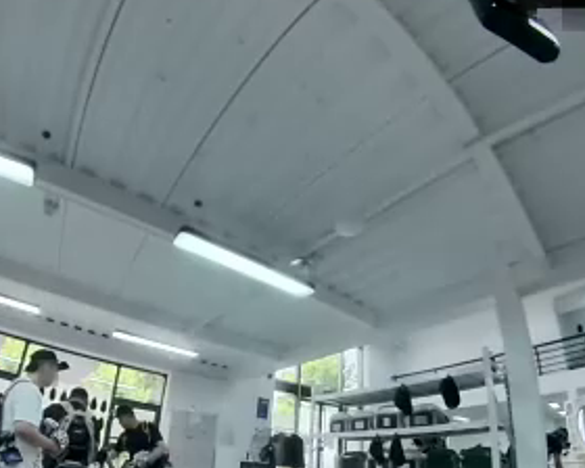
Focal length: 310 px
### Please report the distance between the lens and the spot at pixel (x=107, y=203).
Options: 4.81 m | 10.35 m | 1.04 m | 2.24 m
2.24 m

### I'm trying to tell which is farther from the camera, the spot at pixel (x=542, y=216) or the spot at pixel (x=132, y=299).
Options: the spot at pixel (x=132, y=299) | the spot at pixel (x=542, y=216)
the spot at pixel (x=132, y=299)

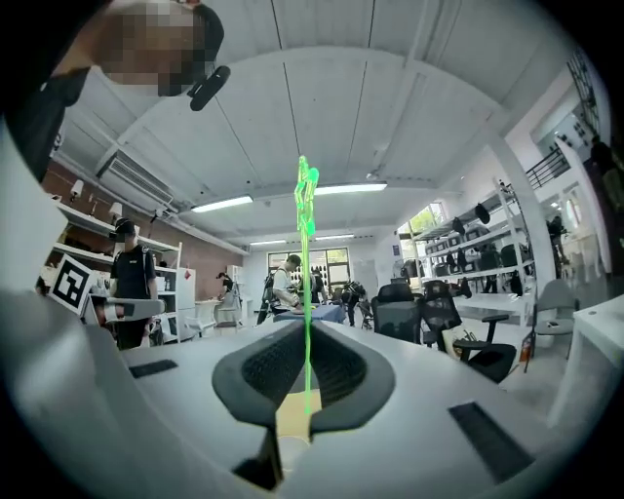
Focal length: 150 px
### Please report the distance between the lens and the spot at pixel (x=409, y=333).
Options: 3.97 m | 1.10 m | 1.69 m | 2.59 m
1.10 m

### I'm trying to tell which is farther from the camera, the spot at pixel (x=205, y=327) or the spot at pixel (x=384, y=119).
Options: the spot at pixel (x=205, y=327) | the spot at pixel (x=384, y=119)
the spot at pixel (x=205, y=327)

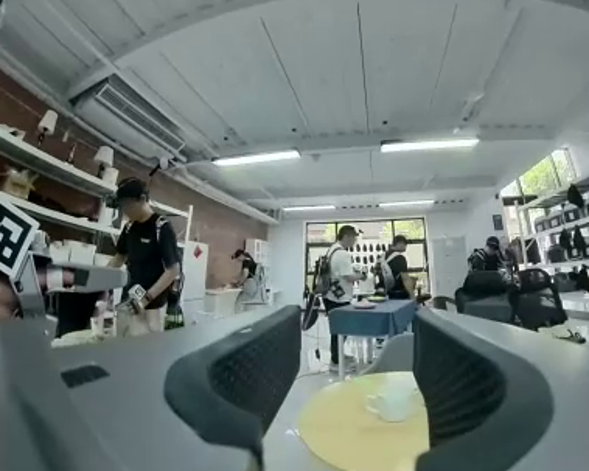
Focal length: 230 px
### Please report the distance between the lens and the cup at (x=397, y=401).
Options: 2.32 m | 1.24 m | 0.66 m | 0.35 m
0.66 m

